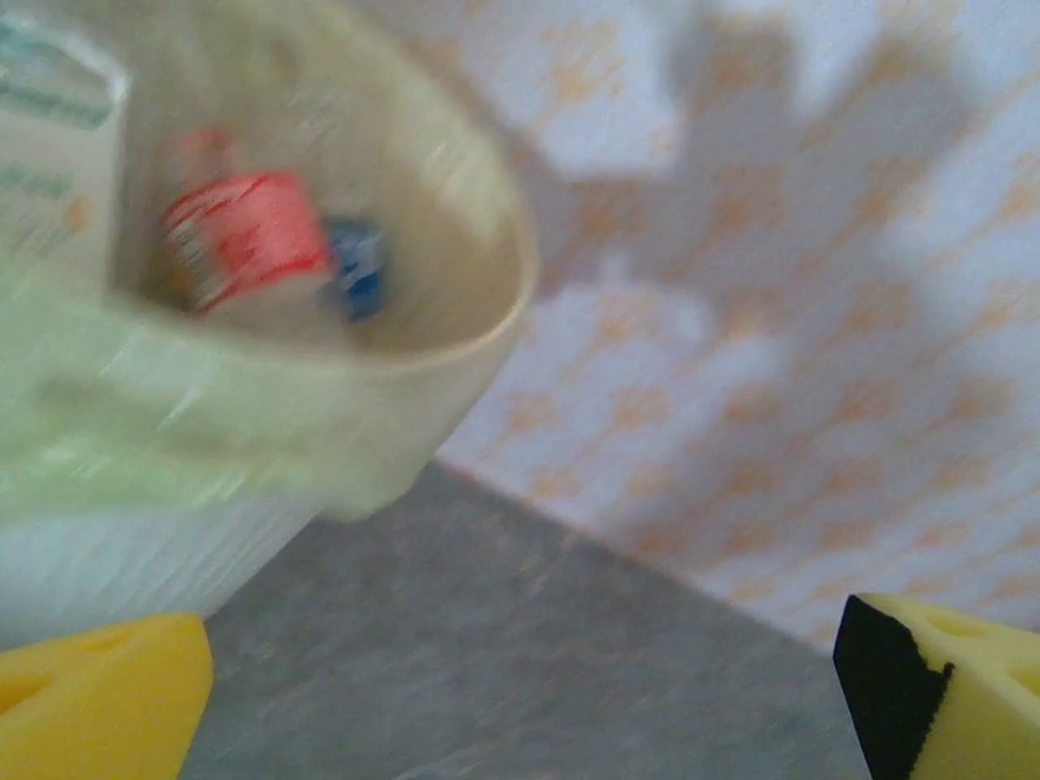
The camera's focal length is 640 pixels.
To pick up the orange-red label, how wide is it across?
6.0 cm

